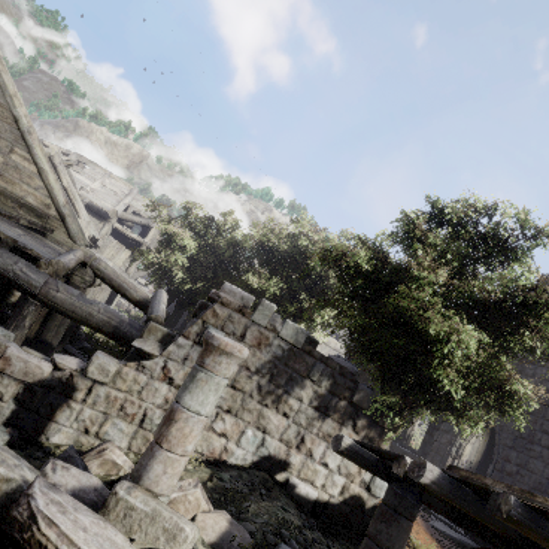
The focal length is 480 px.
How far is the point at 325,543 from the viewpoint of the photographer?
27.3ft

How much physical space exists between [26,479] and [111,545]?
1.27 m

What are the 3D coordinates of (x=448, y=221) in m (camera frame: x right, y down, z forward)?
(4.20, -1.29, 11.51)

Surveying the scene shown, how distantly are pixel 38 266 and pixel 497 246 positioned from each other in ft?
32.1

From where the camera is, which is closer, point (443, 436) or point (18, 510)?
point (18, 510)

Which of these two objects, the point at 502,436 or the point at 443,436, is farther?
the point at 443,436

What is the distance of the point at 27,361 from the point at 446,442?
1550cm

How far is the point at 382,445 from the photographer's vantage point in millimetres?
9816

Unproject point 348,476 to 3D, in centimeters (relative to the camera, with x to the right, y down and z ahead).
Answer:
(145, 397, 959)

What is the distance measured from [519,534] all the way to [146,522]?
4.60 meters

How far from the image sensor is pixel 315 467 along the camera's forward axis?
30.7 feet

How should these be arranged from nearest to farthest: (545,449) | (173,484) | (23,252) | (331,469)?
(173,484), (331,469), (23,252), (545,449)

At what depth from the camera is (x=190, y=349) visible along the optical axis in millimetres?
8570

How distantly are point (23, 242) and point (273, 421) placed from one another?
20.5ft

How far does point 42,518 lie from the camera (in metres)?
4.58

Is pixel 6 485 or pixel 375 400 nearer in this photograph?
pixel 6 485

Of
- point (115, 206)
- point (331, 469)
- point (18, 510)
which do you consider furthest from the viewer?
point (115, 206)

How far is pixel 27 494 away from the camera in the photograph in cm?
482

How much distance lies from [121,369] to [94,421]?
922mm

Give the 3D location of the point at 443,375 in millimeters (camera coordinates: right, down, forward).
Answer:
(2952, 1747, 8409)

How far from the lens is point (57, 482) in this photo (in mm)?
5739

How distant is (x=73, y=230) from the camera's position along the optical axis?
39.3 ft

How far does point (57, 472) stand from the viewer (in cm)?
582
